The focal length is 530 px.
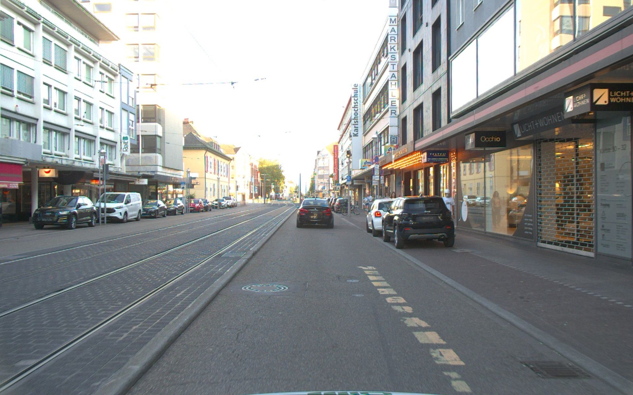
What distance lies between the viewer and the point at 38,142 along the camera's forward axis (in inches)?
1283

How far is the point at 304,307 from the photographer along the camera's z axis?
24.6 feet

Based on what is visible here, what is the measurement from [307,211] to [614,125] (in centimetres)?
1626

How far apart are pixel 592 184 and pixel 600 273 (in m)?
3.18

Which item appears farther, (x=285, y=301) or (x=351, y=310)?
(x=285, y=301)

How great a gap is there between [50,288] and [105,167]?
33240mm

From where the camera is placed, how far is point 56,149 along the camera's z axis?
116 feet

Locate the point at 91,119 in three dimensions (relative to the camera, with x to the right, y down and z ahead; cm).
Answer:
(-1799, -557, 4156)

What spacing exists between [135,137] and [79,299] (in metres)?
45.6

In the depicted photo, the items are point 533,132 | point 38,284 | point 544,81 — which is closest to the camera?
point 38,284

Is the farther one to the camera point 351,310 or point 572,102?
point 572,102

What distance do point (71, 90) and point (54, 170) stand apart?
771 centimetres

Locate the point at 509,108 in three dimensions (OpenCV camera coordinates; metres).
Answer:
(4.65, -2.03, 13.14)

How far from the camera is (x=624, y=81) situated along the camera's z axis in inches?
392

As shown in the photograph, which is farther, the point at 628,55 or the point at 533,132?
the point at 533,132

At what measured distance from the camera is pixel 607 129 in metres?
12.0

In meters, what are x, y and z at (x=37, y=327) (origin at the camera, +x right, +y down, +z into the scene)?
(-3.20, 1.43, 6.00)

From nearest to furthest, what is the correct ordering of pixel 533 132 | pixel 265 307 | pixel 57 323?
pixel 57 323, pixel 265 307, pixel 533 132

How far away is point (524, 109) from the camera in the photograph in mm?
13207

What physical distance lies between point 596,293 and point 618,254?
3862 mm

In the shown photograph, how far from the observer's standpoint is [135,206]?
3696cm

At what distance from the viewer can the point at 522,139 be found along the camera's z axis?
51.1 feet

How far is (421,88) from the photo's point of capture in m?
30.6
